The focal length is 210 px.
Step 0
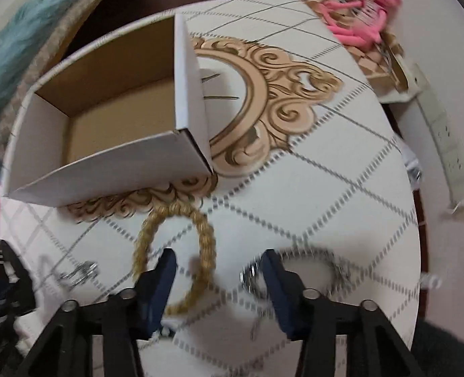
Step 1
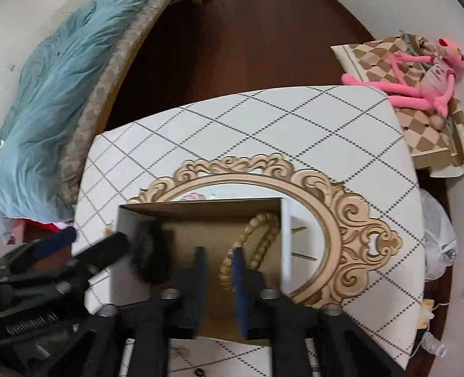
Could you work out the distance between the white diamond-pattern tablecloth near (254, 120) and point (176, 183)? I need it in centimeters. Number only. 13.3
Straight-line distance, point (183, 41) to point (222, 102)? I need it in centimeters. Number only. 129.4
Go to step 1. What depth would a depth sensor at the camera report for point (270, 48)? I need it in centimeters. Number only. 90.0
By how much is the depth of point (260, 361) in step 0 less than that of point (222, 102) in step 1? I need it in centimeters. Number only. 17.6
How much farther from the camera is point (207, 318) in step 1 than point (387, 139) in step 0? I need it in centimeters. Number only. 4.5
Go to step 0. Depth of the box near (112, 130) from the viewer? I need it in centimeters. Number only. 17.2
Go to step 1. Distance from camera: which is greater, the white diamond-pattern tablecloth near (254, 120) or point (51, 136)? point (51, 136)
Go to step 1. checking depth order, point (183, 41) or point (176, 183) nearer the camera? point (176, 183)
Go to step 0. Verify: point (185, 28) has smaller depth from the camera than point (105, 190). Yes.
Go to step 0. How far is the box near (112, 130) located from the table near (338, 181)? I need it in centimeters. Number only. 20.3
